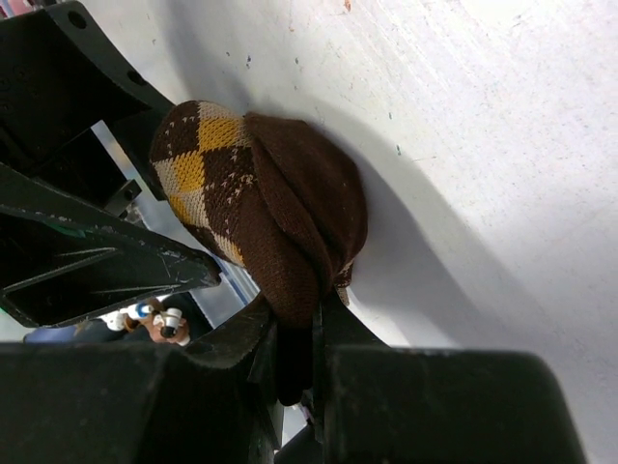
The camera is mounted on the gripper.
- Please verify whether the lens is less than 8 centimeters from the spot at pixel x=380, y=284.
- no
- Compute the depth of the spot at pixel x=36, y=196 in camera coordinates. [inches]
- around 4.9 inches
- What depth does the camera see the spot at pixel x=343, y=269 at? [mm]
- around 132 millimeters
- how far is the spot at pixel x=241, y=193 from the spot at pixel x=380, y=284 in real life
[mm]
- around 70 millimeters
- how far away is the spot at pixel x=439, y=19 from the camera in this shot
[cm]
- around 7.9 centimeters
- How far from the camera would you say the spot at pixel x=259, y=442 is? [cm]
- around 6.9 centimeters
